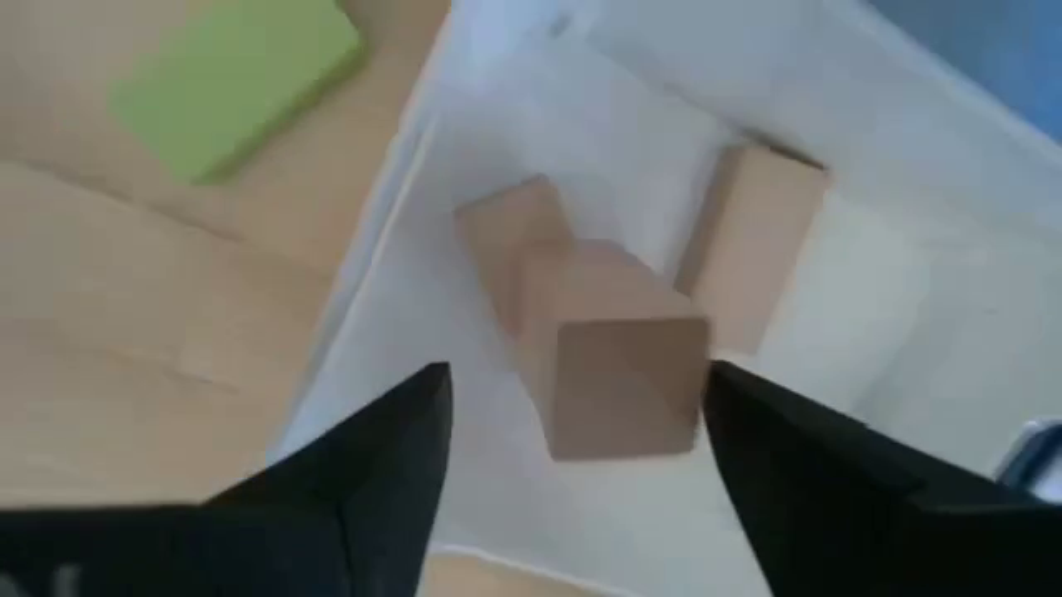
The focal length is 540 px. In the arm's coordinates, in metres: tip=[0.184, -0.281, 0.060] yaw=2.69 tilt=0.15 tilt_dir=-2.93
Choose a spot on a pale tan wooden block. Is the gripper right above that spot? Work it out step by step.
Pale tan wooden block: at (614, 359)
Where the gripper would land: (584, 390)
Gap right in the picture ≈ 0.003 m
Gap up in the picture ≈ 0.009 m
Picture right, in the arm's axes = (cos(yaw), sin(yaw)) = (cos(2.69), sin(2.69)) = (-0.900, 0.436)
Picture up, in the arm's axes = (-sin(yaw), cos(yaw)) = (-0.436, -0.900)
Move = gap right * picture right + gap up * picture up = 0.003 * (-0.900, 0.436) + 0.009 * (-0.436, -0.900) = (-0.007, -0.007) m
Target = tip + move = (0.184, -0.281) + (-0.007, -0.007) = (0.177, -0.288) m
Length of the move = sqrt((-0.007)^2 + (-0.007)^2) = 0.010 m
Lined up (within 0.02 m)? 0.010 < 0.02, so yes
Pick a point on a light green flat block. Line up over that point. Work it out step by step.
Light green flat block: at (233, 83)
Where the gripper would land: (584, 390)
Gap right in the picture ≈ -0.082 m
Gap up in the picture ≈ 0.063 m
Picture right, in the arm's axes = (cos(yaw), sin(yaw)) = (cos(2.69), sin(2.69)) = (-0.900, 0.436)
Picture up, in the arm's axes = (-sin(yaw), cos(yaw)) = (-0.436, -0.900)
Move = gap right * picture right + gap up * picture up = -0.082 * (-0.900, 0.436) + 0.063 * (-0.436, -0.900) = (0.046, -0.092) m
Target = tip + move = (0.184, -0.281) + (0.046, -0.092) = (0.230, -0.373) m
Length of the move = sqrt(0.046^2 + (-0.092)^2) = 0.103 m
Already lined up (within 0.02 m)? 0.103 >= 0.02, so no
